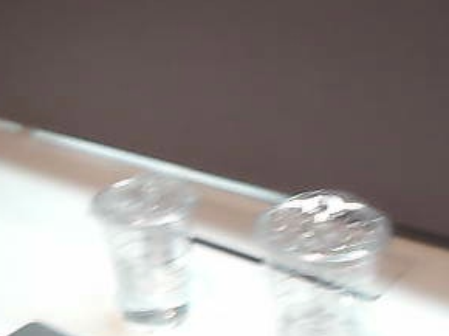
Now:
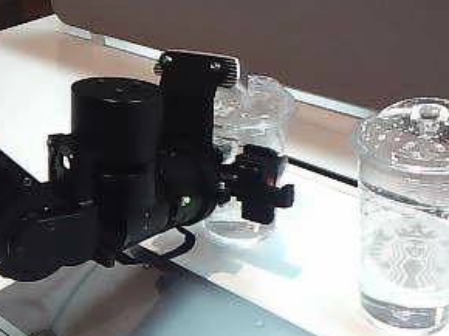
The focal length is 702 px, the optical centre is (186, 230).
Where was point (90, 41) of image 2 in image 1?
[19, 134]
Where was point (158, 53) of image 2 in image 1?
[83, 145]
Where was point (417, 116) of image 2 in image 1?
[310, 209]
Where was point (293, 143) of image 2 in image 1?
[214, 228]
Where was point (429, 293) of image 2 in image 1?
out of view
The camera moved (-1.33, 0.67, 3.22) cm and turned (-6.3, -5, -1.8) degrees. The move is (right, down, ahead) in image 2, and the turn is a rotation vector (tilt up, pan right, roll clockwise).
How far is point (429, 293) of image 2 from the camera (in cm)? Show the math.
In image 1: out of view, so can't triangulate
Estimated depth ≈ 48.8 cm
